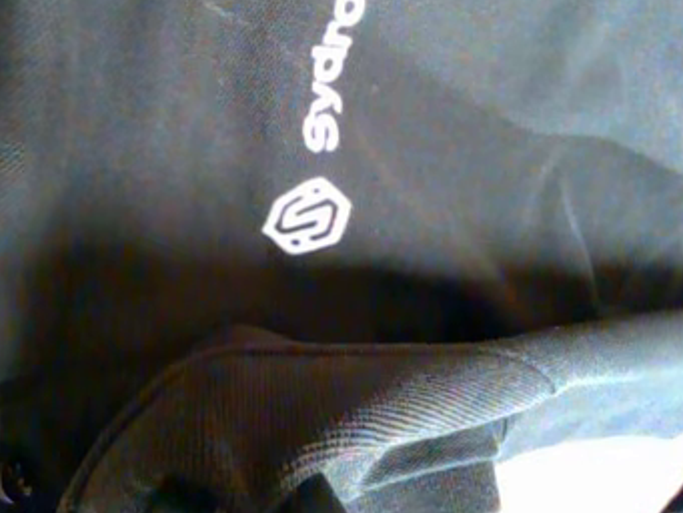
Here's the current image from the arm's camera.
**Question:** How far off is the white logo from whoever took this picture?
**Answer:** ~0.172 m

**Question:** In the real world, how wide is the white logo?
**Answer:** ~0.021 m

